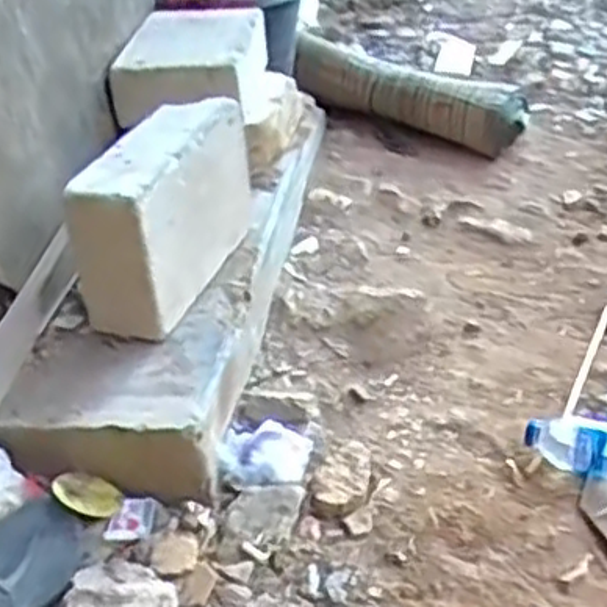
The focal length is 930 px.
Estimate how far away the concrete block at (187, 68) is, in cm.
148.1
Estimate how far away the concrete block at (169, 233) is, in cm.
116.7
